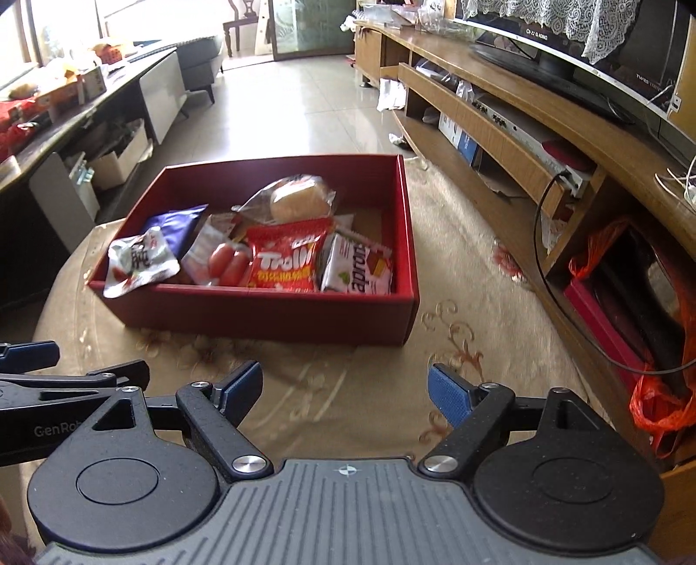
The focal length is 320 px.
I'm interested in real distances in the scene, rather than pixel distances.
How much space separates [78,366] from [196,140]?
3.881 ft

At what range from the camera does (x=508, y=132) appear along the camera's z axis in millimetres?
456

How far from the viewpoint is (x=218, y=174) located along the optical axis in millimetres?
335

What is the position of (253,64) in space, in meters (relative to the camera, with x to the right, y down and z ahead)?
(-0.750, -1.822, 2.025)

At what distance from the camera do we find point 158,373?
0.249 metres

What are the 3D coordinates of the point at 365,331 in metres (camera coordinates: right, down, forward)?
(0.013, 0.029, 0.245)

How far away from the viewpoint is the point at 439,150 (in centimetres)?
76.4

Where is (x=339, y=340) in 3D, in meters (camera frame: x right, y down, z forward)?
(-0.007, 0.038, 0.259)

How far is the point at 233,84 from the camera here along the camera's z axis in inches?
65.33

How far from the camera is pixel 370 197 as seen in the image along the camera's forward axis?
0.350 meters

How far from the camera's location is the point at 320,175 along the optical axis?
1.094ft

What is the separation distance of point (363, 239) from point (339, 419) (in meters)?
0.158

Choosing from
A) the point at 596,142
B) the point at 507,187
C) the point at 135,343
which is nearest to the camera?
the point at 135,343

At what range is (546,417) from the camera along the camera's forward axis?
0.070m

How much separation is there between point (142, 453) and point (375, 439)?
0.196 m

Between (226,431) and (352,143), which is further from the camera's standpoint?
(352,143)

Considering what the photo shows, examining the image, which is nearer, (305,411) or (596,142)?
(305,411)

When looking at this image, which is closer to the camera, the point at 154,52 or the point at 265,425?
the point at 265,425

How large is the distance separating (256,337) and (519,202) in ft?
2.103

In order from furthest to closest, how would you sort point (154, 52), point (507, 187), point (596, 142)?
point (154, 52)
point (507, 187)
point (596, 142)

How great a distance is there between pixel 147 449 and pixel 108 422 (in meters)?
0.027

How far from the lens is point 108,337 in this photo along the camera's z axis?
26.9cm

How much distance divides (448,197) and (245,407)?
0.351m
